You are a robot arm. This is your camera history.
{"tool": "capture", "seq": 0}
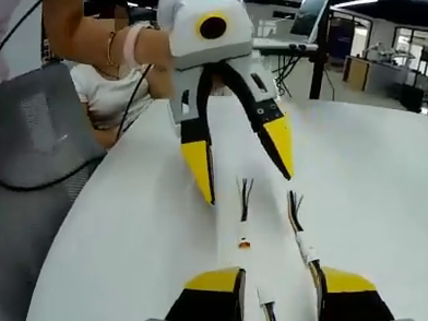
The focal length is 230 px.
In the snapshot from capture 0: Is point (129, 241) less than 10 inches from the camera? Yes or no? yes
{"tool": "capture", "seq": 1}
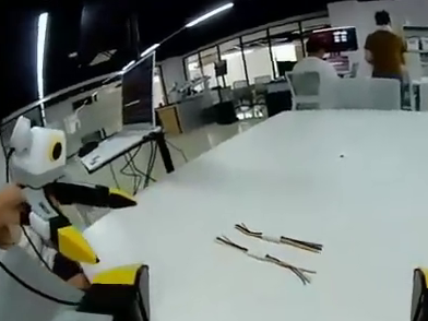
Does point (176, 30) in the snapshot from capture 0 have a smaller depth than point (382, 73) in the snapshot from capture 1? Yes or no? yes
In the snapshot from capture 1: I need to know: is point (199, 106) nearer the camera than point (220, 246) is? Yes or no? no
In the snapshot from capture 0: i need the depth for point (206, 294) 3.3 inches
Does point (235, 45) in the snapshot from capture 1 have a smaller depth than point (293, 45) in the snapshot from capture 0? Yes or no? no
